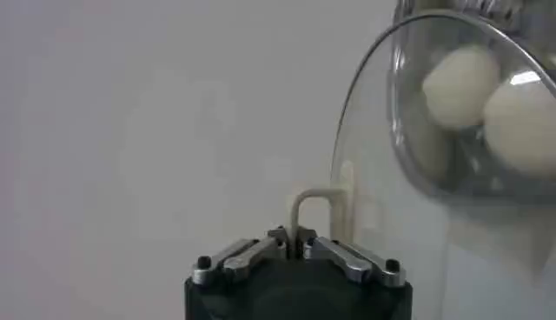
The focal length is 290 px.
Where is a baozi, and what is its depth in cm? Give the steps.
Position in the image: (460, 83)
Edge pixels: (440, 125), (478, 46)
Span in pixels = sqrt((478 - 440)^2 + (125 - 46)^2) = 88 px
Actual span: about 7.5 cm
Depth = focal length * actual span / span in pixels = 290 * 7.5 / 88 = 24.7 cm
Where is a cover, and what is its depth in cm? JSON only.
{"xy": [381, 235], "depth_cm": 54.7}
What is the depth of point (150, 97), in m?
0.527
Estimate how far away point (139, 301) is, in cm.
57.0
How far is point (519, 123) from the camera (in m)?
0.172
